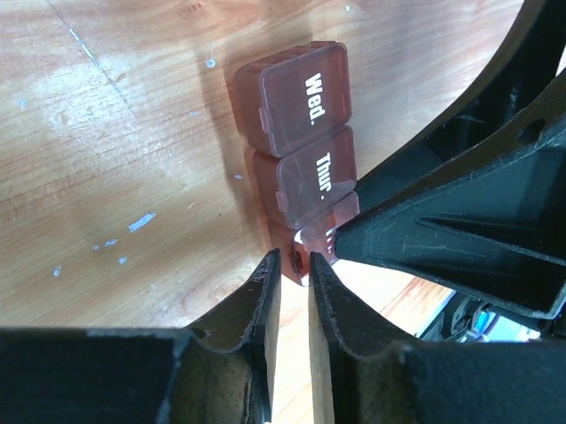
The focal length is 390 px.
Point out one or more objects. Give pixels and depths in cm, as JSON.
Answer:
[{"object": "containers", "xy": [306, 97], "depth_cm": 12.3}]

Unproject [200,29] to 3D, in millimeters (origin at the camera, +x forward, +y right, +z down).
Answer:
(116, -25, -55)

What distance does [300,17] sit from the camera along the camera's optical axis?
14.0 centimetres

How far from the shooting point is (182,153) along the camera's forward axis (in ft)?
0.408

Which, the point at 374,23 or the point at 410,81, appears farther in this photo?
the point at 410,81

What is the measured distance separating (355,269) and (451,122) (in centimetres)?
10.1

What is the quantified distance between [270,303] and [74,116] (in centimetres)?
6.9

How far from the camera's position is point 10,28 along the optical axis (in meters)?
0.087

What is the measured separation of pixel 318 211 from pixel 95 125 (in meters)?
0.078

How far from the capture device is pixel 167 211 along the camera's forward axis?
0.417ft

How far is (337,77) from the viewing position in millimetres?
128

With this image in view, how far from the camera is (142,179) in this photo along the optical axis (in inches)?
4.64

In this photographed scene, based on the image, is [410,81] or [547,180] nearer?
[547,180]

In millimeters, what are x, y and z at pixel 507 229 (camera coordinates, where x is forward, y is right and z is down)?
(126, 76, 6)

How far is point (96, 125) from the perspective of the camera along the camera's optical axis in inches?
4.12

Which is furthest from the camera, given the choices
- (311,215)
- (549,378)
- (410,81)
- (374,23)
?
(410,81)

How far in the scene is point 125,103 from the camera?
4.24 inches

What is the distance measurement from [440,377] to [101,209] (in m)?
0.104
